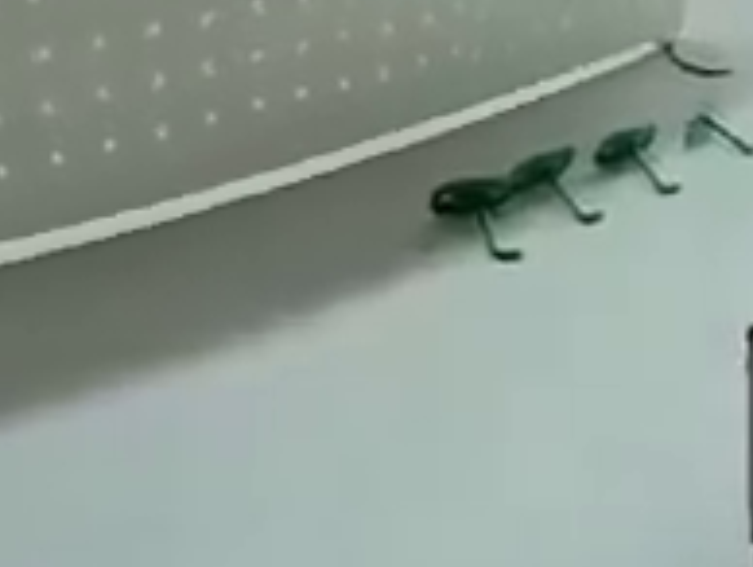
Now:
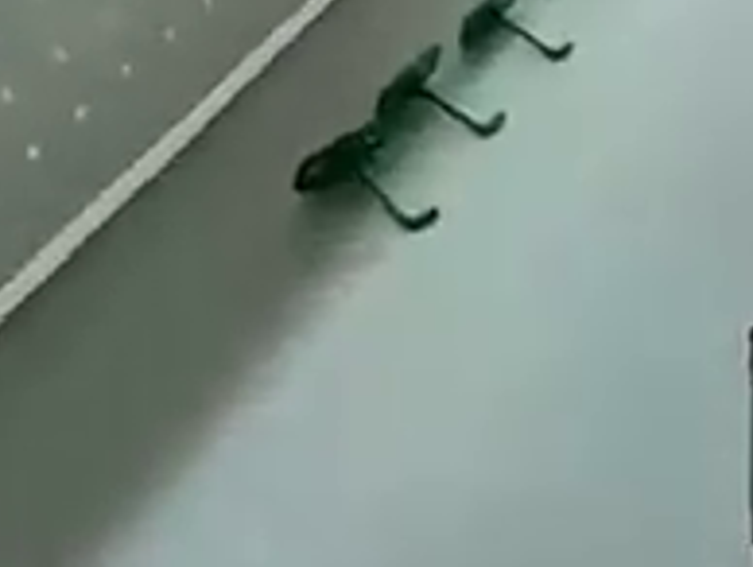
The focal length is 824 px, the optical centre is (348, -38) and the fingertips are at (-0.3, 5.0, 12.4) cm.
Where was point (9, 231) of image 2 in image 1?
[175, 166]
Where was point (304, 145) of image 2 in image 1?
[440, 178]
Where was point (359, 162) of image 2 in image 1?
[482, 206]
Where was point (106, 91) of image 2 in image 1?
[282, 98]
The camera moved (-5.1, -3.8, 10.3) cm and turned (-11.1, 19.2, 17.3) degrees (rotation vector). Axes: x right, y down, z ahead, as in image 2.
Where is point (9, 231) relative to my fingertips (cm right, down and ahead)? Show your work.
Same point in image 1: (175, 166)
Lens distortion: too large to triangulate
Estimated depth ≈ 25.8 cm
Right of the camera ≈ -11.7 cm
Down from the camera ≈ 9.3 cm
From the fingertips = (right, down, depth) - fingertips = (-11.7, 9.3, 25.8) - (-0.3, 5.0, 12.4) = (-11.4, 4.3, 13.4) cm
Between the fingers? no
